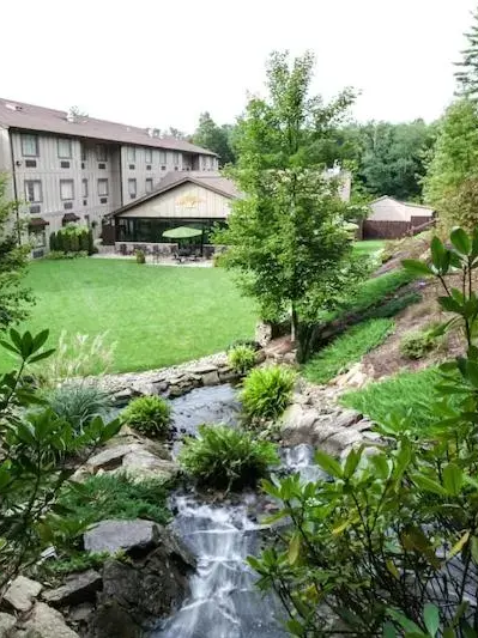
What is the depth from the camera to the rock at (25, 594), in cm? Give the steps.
Edges: (33, 579), (15, 610)
Real size parallel to the image plane: about 22.0 cm
Size in the image = sqrt((33 - 15)^2 + (610 - 579)^2) = 36 px
Focal length: about 520 px
Depth = focal length * real size / size in the image = 520 * 22.0 / 36 = 317.8 cm
